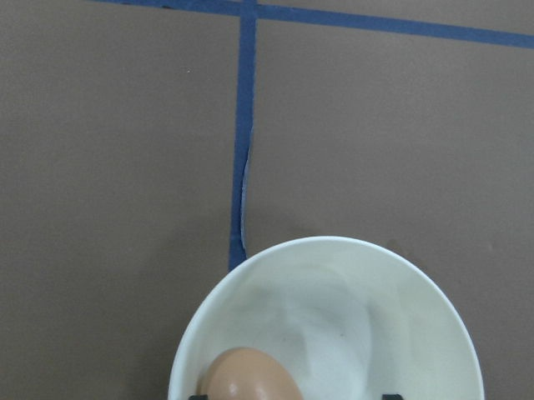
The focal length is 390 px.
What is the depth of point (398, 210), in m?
0.216
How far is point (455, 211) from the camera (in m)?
0.220
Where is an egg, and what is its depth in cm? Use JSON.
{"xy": [244, 374], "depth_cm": 16.3}
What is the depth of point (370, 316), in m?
0.190
